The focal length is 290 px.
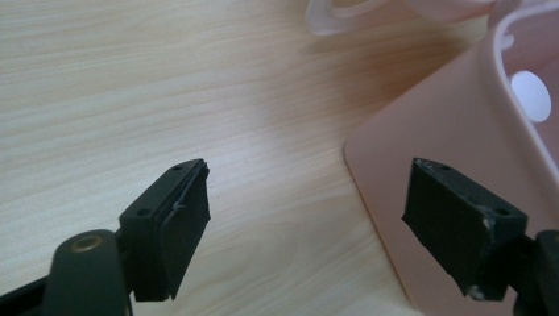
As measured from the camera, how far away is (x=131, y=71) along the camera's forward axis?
0.619 ft

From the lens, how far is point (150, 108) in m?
0.187

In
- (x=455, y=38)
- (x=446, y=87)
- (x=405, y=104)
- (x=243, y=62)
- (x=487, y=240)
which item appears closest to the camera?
(x=487, y=240)

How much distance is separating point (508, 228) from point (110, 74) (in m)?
0.214

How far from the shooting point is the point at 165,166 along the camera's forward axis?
182 mm

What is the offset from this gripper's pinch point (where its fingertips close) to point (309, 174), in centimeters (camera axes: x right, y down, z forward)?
(1.2, 0.4, 9.5)

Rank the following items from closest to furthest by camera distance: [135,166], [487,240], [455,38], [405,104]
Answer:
[487,240], [405,104], [135,166], [455,38]

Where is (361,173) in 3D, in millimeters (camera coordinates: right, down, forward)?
(58, 11, 203)

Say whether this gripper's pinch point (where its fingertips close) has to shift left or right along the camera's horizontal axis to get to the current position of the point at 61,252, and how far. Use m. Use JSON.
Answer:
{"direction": "left", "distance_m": 0.056}

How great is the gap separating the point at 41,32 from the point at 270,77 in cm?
14.9

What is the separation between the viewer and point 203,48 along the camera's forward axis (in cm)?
20.7

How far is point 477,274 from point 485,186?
6.8 cm

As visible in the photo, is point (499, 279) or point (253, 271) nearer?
point (499, 279)

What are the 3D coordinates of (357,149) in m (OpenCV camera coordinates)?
(0.055, -0.006, 0.200)

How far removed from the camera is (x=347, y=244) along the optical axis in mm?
205

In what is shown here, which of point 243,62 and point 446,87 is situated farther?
point 243,62

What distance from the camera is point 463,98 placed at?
0.117m

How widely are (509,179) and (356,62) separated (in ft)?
0.527

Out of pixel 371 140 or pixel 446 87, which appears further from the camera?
pixel 371 140

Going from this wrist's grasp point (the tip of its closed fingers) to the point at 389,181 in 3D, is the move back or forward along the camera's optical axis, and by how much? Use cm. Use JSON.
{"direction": "forward", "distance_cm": 6.6}

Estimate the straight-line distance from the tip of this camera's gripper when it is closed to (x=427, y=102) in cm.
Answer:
7.3

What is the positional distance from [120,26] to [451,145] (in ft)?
0.705

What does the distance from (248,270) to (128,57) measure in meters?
0.162

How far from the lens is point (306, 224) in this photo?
200mm

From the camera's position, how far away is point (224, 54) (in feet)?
0.691

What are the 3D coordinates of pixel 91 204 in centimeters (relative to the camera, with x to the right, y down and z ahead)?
(-11.0, 2.7, 16.6)

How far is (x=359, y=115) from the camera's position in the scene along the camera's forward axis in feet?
0.760
